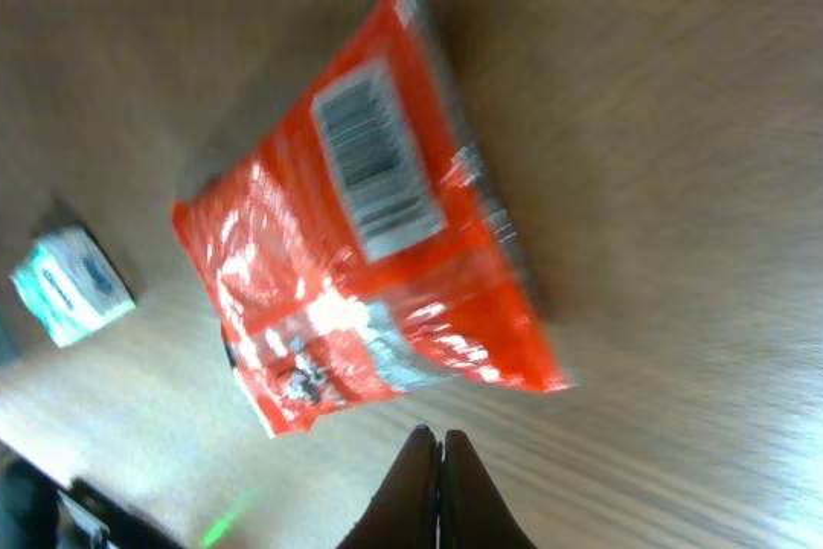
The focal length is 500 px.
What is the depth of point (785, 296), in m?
0.117
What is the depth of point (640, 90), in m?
0.114
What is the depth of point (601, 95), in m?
0.118
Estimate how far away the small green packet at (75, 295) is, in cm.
26.2
